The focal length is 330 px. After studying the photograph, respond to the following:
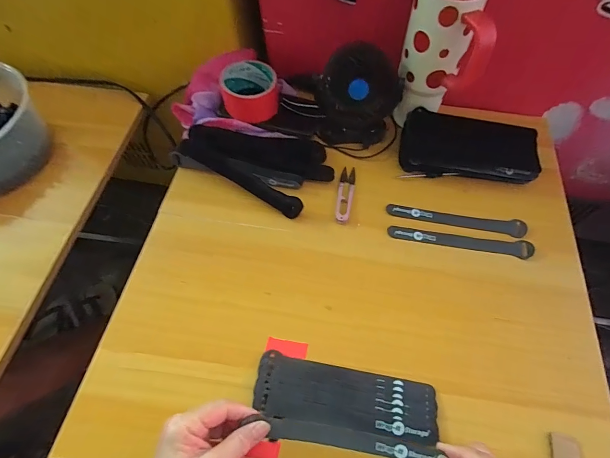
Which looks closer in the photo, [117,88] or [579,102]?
[579,102]

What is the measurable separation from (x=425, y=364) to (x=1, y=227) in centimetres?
70.3

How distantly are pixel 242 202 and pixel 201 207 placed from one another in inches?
2.23

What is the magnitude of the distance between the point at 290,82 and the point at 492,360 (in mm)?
537

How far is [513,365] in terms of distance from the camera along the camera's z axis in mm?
363

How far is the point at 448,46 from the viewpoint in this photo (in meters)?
0.41

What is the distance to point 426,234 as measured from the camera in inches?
17.75

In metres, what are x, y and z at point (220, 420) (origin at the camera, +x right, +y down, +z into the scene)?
(-0.076, 0.175, 0.300)

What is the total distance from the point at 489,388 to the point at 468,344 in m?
0.05

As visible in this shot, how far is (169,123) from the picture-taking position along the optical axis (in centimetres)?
75.0

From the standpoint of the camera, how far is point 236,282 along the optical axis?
425 millimetres

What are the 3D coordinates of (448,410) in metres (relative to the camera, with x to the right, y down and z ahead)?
(0.165, 0.207, 0.353)

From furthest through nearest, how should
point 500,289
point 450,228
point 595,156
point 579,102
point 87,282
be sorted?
point 87,282 > point 595,156 > point 579,102 > point 450,228 > point 500,289

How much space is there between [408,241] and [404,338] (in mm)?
131

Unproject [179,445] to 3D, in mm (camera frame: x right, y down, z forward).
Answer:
(-102, 178, 272)

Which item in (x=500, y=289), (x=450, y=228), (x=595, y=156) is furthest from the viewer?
(x=595, y=156)

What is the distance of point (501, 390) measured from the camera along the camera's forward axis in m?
0.35

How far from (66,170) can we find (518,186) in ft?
2.57

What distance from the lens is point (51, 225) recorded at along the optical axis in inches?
25.03

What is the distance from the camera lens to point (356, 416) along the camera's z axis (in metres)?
0.35

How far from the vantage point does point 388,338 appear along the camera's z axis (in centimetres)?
40.5

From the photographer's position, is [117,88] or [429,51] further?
[117,88]
